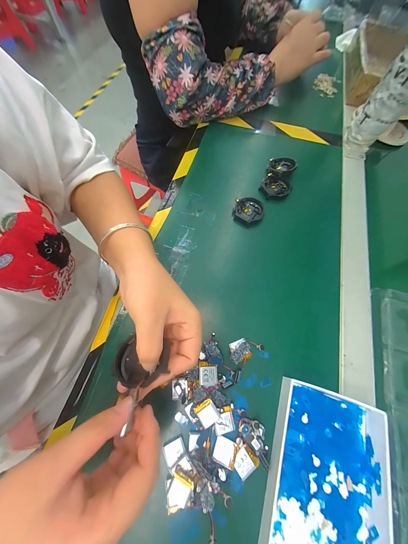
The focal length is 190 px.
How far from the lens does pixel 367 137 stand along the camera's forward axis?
0.355 m

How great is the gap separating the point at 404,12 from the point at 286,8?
337mm

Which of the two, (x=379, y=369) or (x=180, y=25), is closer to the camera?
(x=379, y=369)

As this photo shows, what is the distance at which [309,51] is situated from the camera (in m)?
0.391

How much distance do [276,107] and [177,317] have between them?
602mm

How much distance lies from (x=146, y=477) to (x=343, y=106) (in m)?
0.705

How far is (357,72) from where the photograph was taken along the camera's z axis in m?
0.427

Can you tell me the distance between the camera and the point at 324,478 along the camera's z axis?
0.191 meters

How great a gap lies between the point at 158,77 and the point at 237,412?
54.1cm

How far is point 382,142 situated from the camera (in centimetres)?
39.8

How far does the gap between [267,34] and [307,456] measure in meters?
0.857

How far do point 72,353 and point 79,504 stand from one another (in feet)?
0.637

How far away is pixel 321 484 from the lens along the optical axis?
0.622 feet

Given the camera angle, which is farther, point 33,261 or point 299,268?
point 299,268

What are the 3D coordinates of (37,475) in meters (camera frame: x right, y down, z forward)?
(-0.100, 0.122, 0.114)

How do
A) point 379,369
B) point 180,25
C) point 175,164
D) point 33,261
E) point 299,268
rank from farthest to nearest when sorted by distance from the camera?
point 175,164 → point 299,268 → point 180,25 → point 379,369 → point 33,261

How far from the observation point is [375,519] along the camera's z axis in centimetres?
17.6

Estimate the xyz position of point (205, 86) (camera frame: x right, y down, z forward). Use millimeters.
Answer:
(3, -346, 357)

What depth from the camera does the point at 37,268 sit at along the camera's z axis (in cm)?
18.1

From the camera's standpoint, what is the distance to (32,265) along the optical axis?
0.177 m

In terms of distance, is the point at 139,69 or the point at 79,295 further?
the point at 139,69

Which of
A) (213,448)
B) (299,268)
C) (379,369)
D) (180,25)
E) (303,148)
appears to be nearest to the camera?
(213,448)

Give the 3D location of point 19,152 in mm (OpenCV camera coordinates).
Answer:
(-157, -102, 163)
